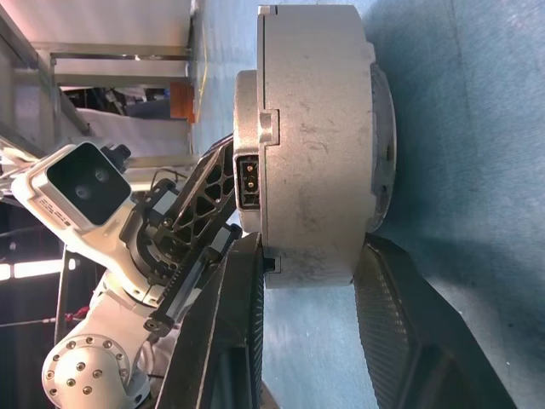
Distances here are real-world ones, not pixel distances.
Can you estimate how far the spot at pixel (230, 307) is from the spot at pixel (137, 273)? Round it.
14 cm

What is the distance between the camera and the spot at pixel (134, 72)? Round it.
94 cm

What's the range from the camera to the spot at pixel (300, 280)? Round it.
9 cm

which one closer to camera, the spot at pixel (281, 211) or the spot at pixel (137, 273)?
The spot at pixel (281, 211)

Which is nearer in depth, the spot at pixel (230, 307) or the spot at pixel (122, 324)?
The spot at pixel (230, 307)

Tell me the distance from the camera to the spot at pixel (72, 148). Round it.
18 cm

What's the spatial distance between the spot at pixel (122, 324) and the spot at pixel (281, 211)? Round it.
20 cm

